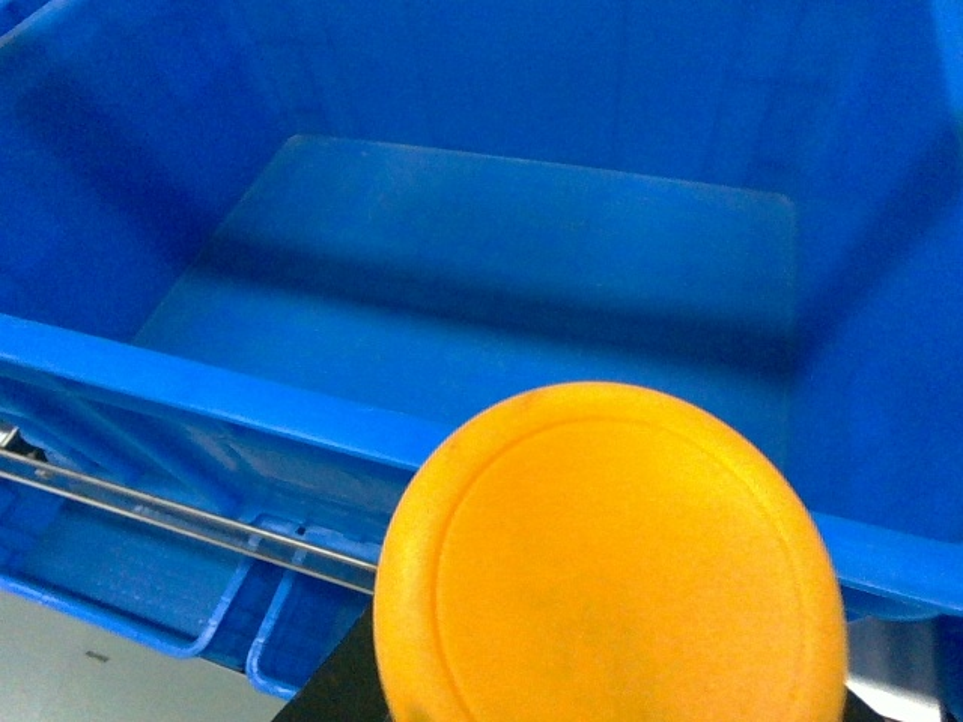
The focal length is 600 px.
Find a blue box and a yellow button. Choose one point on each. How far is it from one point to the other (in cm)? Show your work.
Blue box: pixel (227, 394), depth ~ 17.2 cm
Yellow button: pixel (610, 561), depth ~ 6.9 cm
Gap in the image plane ~ 9.1 cm
Depth gap = 17.2 - 6.9 = 10.3 cm
Straight-line distance = sqrt(gap in the image plane**2 + depth gap**2) = sqrt(9.1**2 + 10.3**2) = 13.7 cm
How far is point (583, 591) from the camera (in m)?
0.069
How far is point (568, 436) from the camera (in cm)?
7.2
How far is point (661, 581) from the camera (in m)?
0.068
